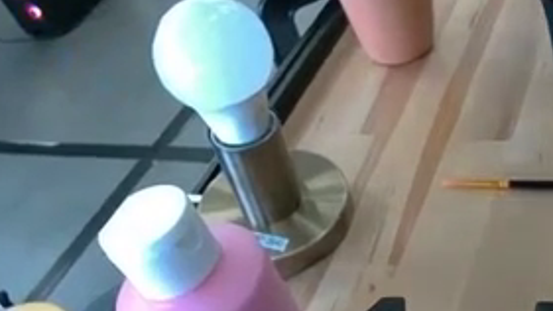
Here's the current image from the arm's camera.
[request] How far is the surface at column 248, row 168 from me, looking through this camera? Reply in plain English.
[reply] The estimated depth of the surface at column 248, row 168 from the camera is 14.6 in.
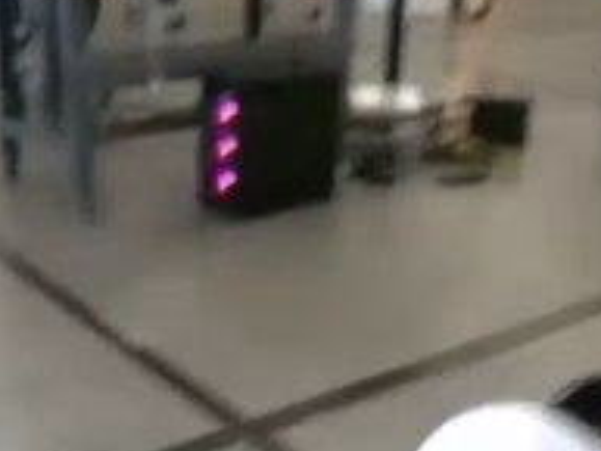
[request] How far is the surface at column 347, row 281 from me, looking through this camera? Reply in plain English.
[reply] The estimated depth of the surface at column 347, row 281 from the camera is 121.1 in.
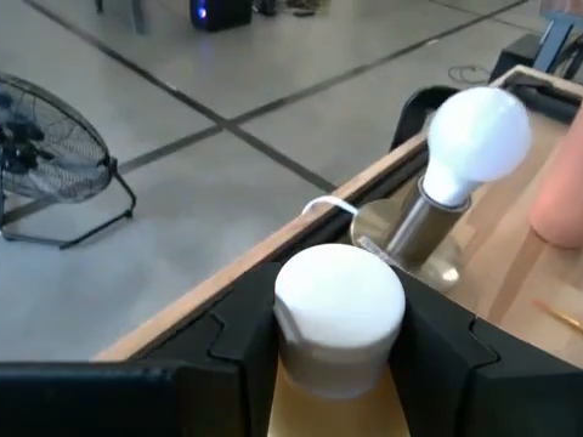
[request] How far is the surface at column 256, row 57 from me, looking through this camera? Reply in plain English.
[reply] The estimated depth of the surface at column 256, row 57 from the camera is 111.9 in.
